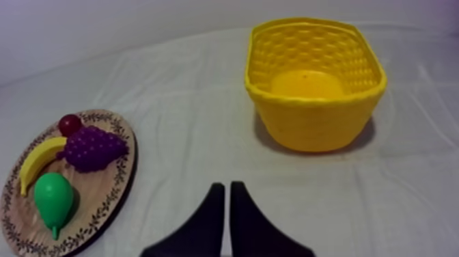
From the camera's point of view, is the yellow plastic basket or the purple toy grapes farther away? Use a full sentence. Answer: Measured from the camera, the farther of the purple toy grapes and the yellow plastic basket is the yellow plastic basket.
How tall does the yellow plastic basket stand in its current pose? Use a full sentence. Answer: As it sits, the yellow plastic basket is 10.5 cm tall.
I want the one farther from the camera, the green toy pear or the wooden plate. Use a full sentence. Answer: Between the green toy pear and the wooden plate, the more distant from the lens is the wooden plate.
